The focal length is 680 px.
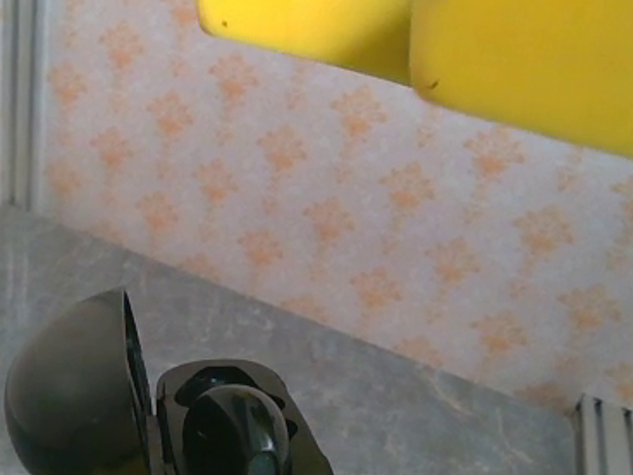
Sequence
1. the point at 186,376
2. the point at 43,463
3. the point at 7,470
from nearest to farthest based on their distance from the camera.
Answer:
the point at 43,463 → the point at 186,376 → the point at 7,470

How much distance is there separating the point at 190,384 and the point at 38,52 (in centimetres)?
79.5

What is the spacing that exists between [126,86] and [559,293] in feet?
1.727

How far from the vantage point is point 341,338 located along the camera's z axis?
0.727 m

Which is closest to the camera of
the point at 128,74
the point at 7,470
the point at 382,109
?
the point at 7,470

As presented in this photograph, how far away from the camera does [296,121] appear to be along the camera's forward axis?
2.411 ft

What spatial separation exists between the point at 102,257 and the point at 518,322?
0.465 metres

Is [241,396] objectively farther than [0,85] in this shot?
No

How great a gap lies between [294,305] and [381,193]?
176 mm

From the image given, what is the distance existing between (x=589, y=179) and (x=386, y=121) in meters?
0.200

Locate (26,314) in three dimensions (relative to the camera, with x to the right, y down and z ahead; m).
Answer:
(-0.280, 0.073, 0.627)

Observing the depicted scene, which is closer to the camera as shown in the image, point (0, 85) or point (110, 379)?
point (110, 379)

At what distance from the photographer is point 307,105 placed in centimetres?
72.7

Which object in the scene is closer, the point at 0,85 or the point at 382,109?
the point at 382,109

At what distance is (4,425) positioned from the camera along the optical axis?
1.620ft

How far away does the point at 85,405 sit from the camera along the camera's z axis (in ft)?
0.225

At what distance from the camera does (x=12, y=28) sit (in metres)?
0.768

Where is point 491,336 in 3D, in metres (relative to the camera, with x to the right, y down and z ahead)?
(0.188, 0.108, 0.751)

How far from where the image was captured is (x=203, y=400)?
0.268 feet

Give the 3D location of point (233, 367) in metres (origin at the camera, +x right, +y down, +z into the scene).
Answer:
(-0.013, 0.020, 0.104)

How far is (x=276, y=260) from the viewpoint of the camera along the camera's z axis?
0.800m

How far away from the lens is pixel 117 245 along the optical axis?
0.796 meters
